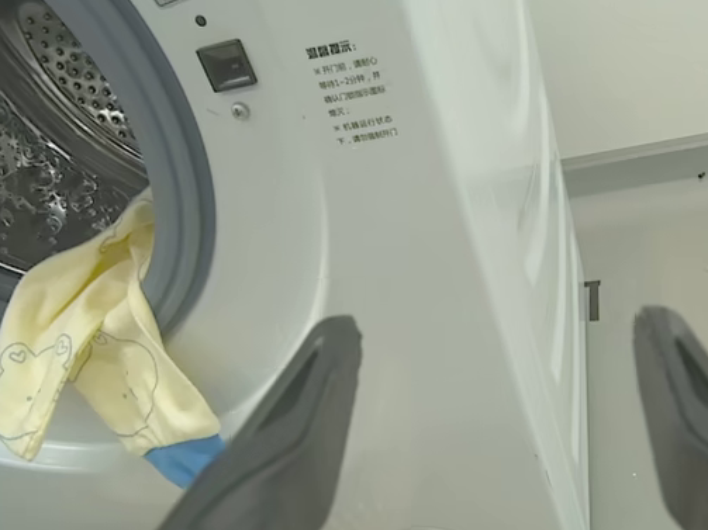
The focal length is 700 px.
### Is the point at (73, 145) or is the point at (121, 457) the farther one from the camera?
the point at (73, 145)

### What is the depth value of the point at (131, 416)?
46.8 cm

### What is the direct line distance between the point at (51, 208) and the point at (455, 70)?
43.2 cm

